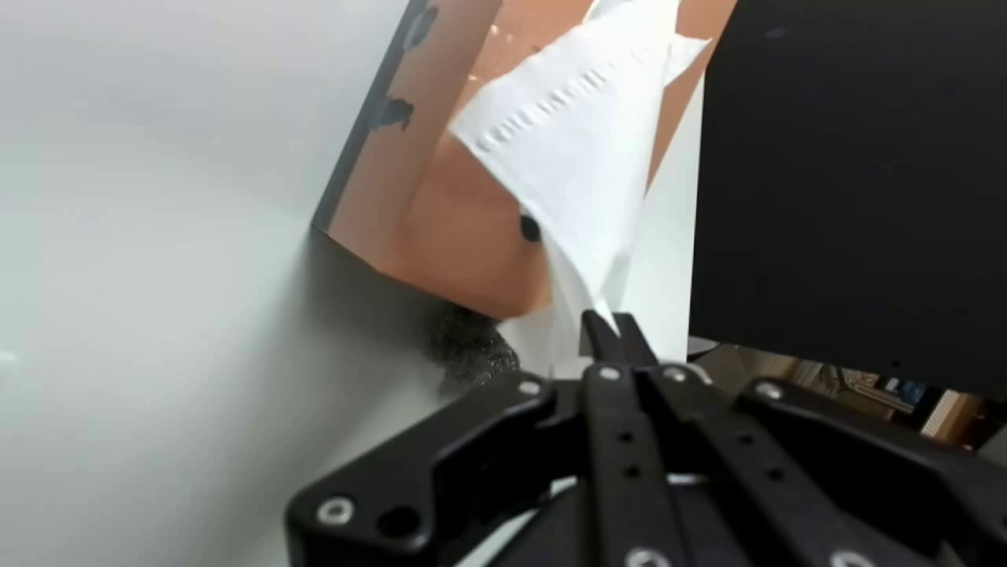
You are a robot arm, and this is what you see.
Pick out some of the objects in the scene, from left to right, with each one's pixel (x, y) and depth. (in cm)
1. black sponge: [470, 350], 43.8 cm
2. black monitor: [852, 211], 63.7 cm

